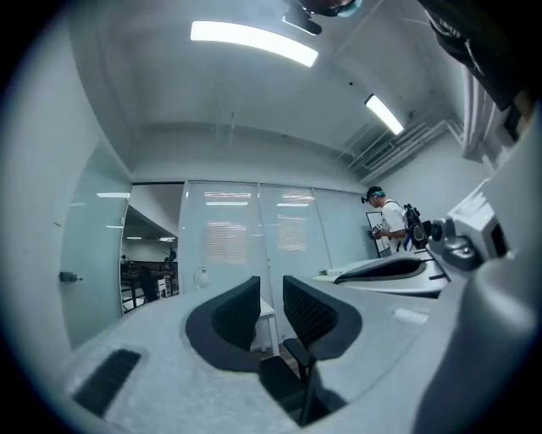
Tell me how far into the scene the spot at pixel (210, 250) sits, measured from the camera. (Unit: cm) Approx. 146.2 cm
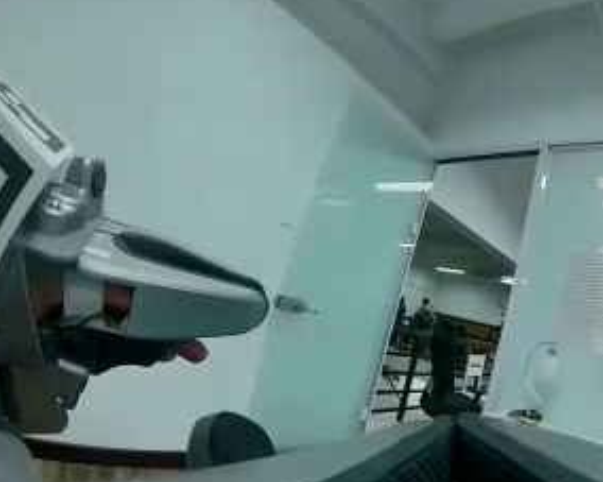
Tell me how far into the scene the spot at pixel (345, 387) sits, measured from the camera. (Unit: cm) Approx. 209.9 cm
